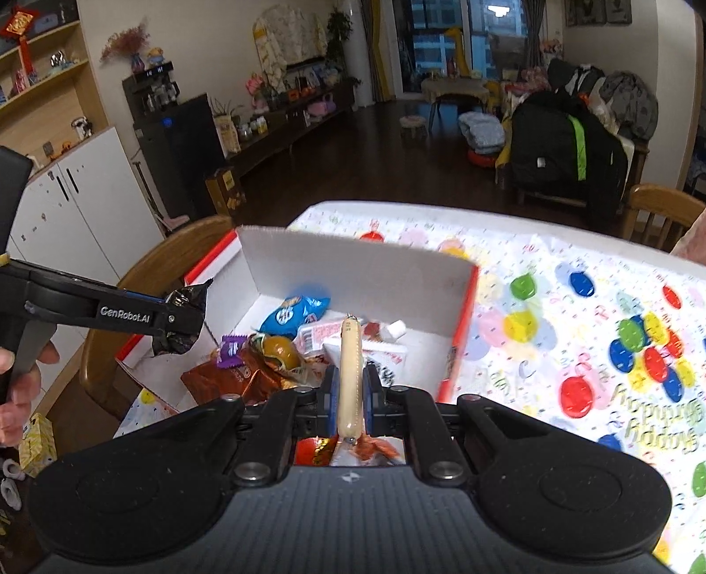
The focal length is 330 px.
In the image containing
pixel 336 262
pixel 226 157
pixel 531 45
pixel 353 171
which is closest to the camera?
pixel 336 262

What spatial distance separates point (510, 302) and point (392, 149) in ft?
8.67

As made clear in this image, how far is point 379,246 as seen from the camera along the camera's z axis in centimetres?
30.8

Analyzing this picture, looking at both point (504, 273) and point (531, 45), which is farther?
point (531, 45)

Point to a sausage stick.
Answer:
[351,371]

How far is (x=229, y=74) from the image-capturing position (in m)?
2.28

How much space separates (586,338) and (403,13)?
4909mm

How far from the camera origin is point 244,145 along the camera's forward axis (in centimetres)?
233.5

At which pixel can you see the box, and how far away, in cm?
(353, 265), 33.7 cm

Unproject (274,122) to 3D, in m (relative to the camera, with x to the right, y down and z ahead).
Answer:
(-0.665, -1.539, 2.633)

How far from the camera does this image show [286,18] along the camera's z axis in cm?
251.2

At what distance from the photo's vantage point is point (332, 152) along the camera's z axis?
9.255 feet

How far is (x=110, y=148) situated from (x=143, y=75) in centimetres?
66.2

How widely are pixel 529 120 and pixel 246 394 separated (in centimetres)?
179.1

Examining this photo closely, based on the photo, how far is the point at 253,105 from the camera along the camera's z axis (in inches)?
104.37

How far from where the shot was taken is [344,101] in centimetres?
360.4

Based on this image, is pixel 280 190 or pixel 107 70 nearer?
pixel 107 70

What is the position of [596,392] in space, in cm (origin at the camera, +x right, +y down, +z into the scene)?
(25.4, 10.0, 25.8)

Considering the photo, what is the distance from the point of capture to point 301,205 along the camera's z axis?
7.024 feet
